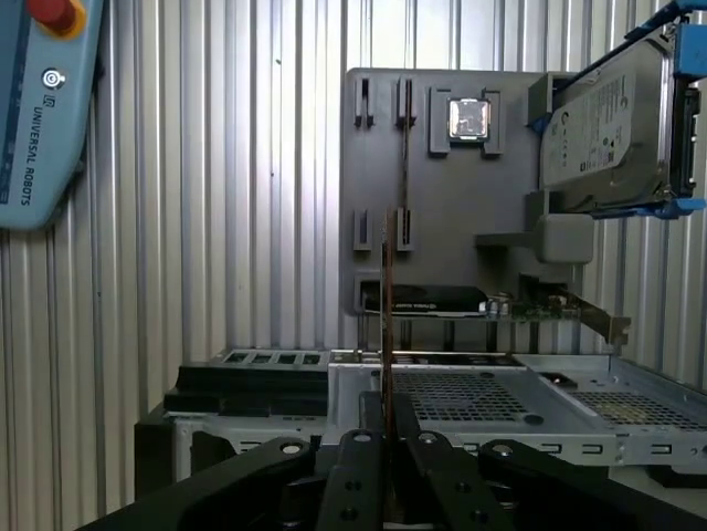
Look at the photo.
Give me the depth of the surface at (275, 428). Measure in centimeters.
Around 22.5cm.

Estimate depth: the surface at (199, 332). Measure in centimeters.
The surface at (199, 332) sits about 39.0cm away.

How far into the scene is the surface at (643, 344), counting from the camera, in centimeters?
I'd estimate 40.1cm.

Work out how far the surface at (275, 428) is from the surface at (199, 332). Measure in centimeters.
Around 19.4cm, point to point.

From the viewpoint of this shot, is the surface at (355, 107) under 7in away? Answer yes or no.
no

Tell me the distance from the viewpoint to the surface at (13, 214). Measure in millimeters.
The camera is 349mm from the surface at (13, 214).

